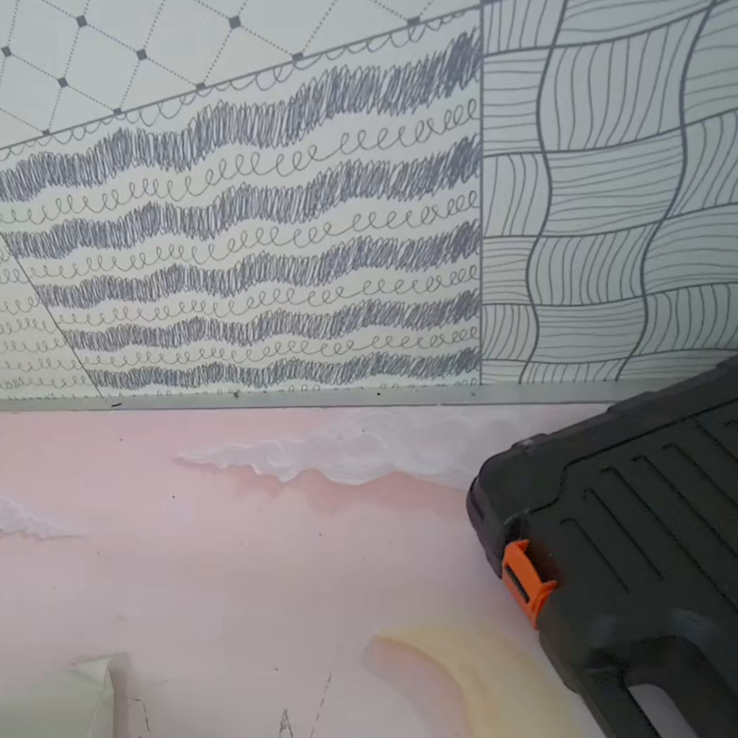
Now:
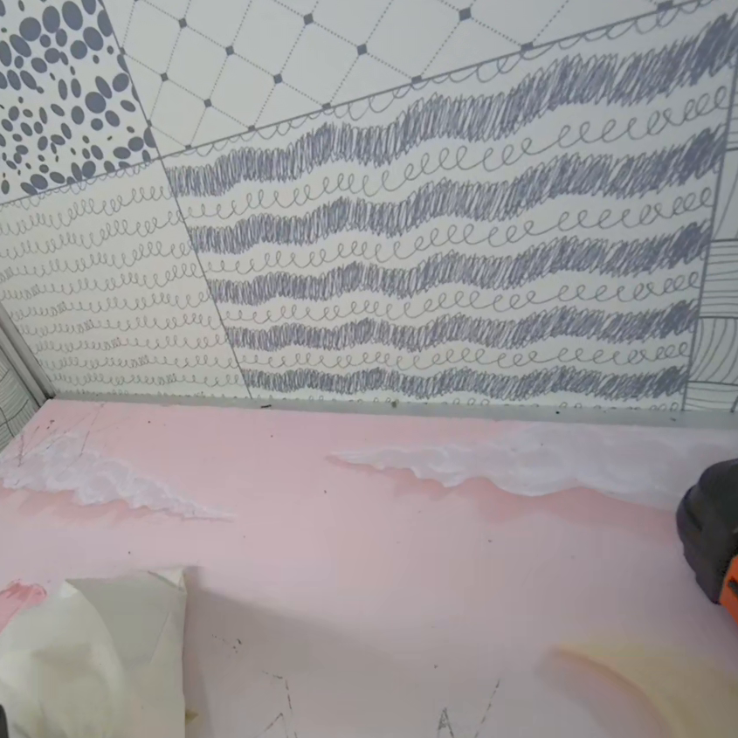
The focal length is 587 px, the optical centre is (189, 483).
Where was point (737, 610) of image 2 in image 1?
[513, 589]
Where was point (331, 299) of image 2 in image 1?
[159, 300]
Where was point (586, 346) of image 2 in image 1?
[394, 333]
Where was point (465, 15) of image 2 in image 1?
[235, 23]
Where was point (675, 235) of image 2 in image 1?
[453, 233]
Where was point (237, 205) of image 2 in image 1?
[49, 210]
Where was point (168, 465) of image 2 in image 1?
[21, 481]
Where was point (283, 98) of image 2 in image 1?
[72, 102]
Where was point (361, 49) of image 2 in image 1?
[140, 54]
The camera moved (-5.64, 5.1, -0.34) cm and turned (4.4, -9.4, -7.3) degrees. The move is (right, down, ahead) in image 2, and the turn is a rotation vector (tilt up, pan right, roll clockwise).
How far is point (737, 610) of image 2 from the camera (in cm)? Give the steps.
In image 1: (513, 589)
Lens distortion: small, but non-square pixels can throw off triangulation
Estimated depth ≈ 32.4 cm
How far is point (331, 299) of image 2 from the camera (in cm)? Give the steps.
In image 1: (159, 300)
Lens distortion: small, but non-square pixels can throw off triangulation
Estimated depth ≈ 57.6 cm
